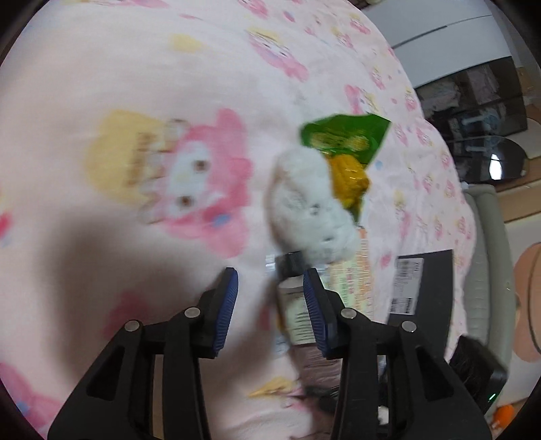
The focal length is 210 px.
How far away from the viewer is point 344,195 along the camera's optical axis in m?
0.198

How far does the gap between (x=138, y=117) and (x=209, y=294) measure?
0.303 feet

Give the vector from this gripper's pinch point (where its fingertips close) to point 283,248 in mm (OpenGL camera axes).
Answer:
(10, 16, -18)

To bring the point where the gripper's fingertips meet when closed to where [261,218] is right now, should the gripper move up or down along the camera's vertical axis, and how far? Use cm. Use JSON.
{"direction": "up", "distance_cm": 3.7}

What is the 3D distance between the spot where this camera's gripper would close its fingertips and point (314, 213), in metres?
0.050

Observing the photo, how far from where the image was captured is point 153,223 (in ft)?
0.299

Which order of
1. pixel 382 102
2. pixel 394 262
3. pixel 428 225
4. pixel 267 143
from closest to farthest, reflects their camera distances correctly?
pixel 267 143 → pixel 394 262 → pixel 382 102 → pixel 428 225

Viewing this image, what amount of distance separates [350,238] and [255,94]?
134 mm

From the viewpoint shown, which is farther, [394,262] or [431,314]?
[394,262]

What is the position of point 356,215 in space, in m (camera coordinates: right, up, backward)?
(0.095, 0.007, -0.216)

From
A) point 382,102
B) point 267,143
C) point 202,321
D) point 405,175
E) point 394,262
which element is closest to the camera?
point 202,321

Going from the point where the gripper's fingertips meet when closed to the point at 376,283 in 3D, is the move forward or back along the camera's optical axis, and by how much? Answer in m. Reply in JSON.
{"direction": "forward", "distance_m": 0.098}

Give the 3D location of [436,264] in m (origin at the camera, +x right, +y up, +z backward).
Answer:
(0.265, -0.069, -0.248)

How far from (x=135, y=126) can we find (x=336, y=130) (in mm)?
175

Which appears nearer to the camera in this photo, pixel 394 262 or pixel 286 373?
pixel 286 373

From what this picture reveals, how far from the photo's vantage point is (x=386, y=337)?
0.214ft

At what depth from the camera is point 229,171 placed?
121 millimetres

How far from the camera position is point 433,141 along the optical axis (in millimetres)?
602

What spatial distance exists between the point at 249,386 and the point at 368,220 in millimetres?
221

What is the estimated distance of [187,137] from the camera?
9.7 cm

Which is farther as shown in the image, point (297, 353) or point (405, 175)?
point (405, 175)

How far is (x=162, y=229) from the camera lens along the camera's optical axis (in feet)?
0.308

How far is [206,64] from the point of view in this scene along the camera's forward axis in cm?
9.3

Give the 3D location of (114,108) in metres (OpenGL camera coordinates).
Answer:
(-0.072, 0.052, -0.065)

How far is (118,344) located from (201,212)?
0.080m

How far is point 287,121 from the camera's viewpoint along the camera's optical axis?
0.507ft

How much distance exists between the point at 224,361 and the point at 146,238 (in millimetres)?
82
